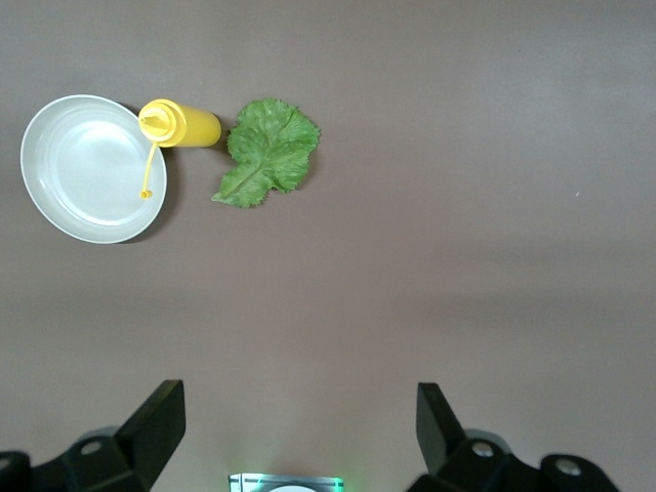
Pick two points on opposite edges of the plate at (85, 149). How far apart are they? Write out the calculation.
Physical size ~ 19.9 cm
Opposite edges: (47, 106), (137, 234)
Size in pixels = sqrt((137 - 47)**2 + (234 - 106)**2) = 156 px
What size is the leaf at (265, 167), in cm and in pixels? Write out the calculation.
Physical size ~ 14.0 cm
Opposite edges: (256, 204), (283, 102)
Size in pixels = sqrt((283 - 256)**2 + (204 - 102)**2) = 106 px
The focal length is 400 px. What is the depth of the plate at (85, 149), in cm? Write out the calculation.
Depth = focal length * physical size / size in pixels = 400 * 19.9 / 156 = 51.0 cm
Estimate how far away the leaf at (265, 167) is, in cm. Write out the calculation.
Depth = focal length * physical size / size in pixels = 400 * 14.0 / 106 = 52.8 cm
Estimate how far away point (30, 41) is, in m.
0.517
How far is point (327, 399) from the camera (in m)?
0.629
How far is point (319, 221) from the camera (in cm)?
56.2
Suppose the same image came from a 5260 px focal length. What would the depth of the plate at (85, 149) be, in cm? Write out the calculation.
Depth = focal length * physical size / size in pixels = 5260 * 19.9 / 156 = 671.0 cm
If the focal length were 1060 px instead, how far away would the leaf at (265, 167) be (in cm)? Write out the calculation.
Depth = focal length * physical size / size in pixels = 1060 * 14.0 / 106 = 140.0 cm
